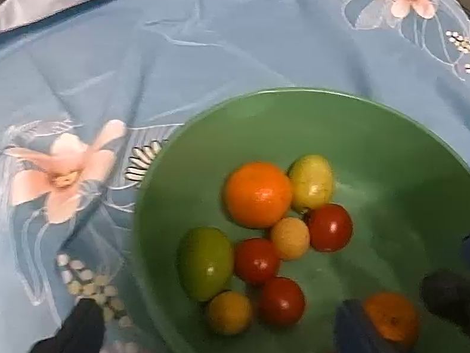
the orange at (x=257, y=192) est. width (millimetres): 45
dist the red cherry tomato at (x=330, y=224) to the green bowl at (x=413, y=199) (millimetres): 68
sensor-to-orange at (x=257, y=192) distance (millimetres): 232
